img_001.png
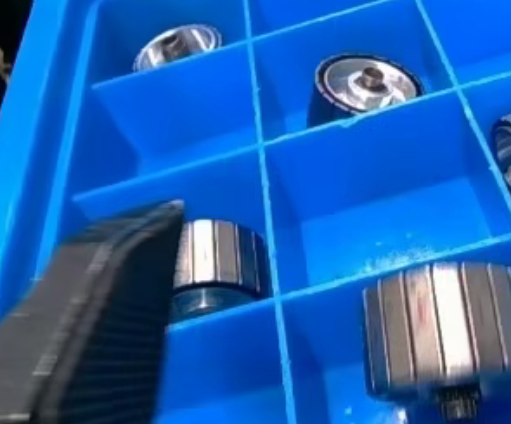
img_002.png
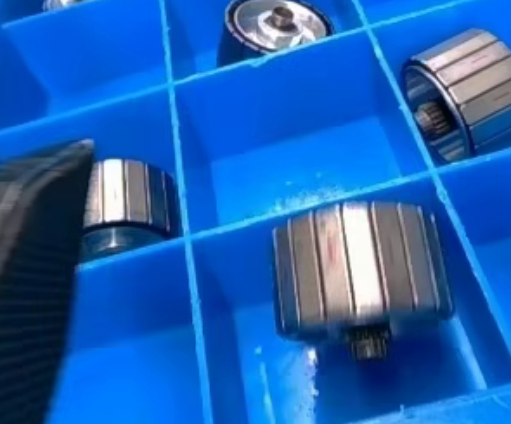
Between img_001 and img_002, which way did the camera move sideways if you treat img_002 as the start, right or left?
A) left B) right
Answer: A
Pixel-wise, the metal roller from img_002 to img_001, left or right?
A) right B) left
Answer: A
